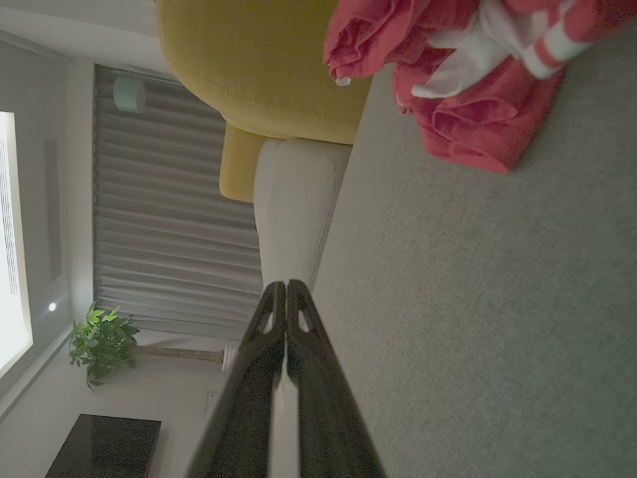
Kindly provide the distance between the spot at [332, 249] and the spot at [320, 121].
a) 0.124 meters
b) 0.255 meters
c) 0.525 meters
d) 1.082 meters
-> b) 0.255 meters
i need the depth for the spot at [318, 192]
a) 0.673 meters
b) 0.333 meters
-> a) 0.673 meters
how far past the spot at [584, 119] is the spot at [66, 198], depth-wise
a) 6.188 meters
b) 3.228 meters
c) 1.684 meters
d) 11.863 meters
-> b) 3.228 meters
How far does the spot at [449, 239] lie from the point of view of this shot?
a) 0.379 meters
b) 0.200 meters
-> b) 0.200 meters
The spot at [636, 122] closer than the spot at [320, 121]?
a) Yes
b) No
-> a) Yes
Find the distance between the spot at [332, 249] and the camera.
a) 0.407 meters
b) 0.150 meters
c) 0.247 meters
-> a) 0.407 meters
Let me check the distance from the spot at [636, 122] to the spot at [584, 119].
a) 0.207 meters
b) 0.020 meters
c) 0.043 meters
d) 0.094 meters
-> b) 0.020 meters
